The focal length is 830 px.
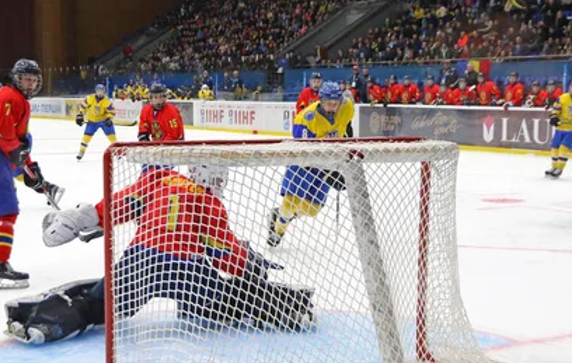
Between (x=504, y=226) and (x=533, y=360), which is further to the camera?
(x=504, y=226)

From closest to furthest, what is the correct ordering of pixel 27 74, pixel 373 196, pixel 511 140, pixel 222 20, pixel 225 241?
pixel 373 196 → pixel 225 241 → pixel 27 74 → pixel 511 140 → pixel 222 20

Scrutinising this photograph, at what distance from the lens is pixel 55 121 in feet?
66.7

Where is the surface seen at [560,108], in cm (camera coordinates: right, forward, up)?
(316, 968, 84)

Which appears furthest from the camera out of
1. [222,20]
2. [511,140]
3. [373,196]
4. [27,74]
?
[222,20]

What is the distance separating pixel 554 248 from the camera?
522cm

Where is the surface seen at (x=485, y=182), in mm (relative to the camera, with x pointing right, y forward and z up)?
(2081, 8698, -16)

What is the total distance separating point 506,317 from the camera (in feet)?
11.8

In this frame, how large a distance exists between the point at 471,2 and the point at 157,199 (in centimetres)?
1627

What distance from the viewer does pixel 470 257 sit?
16.2 feet

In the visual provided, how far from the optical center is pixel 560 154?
924 cm

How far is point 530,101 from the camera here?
11869 millimetres

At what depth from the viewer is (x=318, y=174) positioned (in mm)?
2709

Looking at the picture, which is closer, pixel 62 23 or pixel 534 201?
pixel 534 201

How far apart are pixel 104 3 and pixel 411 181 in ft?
92.8

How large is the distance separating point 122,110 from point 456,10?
305 inches

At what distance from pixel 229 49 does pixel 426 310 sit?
22925 mm

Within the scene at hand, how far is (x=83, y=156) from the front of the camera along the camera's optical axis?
11543 millimetres

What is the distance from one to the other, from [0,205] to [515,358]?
99.7 inches

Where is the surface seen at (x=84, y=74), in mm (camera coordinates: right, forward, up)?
(-5293, 21810, 2801)

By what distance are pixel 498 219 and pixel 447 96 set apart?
698 centimetres

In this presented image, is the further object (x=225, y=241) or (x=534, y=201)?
(x=534, y=201)

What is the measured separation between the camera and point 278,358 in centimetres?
264
